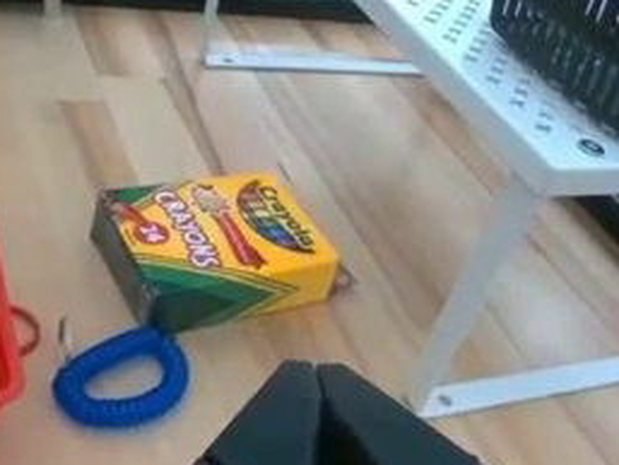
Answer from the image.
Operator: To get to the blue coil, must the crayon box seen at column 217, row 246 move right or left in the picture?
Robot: left
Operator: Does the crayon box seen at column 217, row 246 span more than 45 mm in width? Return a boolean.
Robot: True
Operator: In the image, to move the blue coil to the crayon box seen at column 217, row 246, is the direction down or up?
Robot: up
